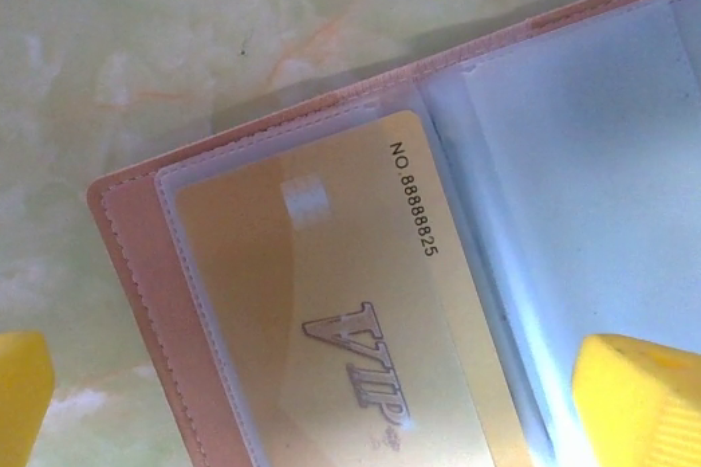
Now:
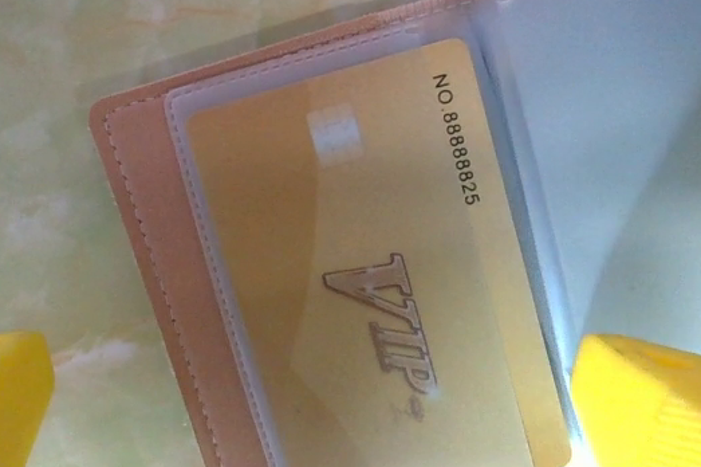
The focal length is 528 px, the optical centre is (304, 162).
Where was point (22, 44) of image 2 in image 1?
[0, 126]
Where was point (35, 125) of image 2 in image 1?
[13, 198]
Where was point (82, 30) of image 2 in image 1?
[54, 112]
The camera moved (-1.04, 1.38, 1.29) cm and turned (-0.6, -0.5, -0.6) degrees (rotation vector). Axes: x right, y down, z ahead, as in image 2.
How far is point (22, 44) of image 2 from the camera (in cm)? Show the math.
Same point in image 1: (0, 126)
Lens distortion: small
Without the rotation = (0, 126) rotated by (0.6, 0.5, 0.6) degrees = (6, 117)
Disparity in y = 117 - 44 = 73 px
Pixels from centre = 117 - 162 = -45 px
Depth = (focal length * move down - pixels from centre * move ahead) / disparity = (528 * 1.38 - (-45) * 1.29) / 73 = (728.64 - (-58.05)) / 73 = 786.69 / 73 = 10.8 cm
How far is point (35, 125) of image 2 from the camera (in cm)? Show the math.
Same point in image 1: (13, 198)
Lens distortion: small
Without the rotation = (13, 198) rotated by (0.6, 0.5, 0.6) degrees = (19, 189)
Disparity in y = 189 - 125 = 64 px
Pixels from centre = 189 - 162 = 27 px
Depth = (focal length * move down - pixels from centre * move ahead) / disparity = (528 * 1.38 - 27 * 1.29) / 64 = (728.64 - 34.83) / 64 = 693.81 / 64 = 10.8 cm
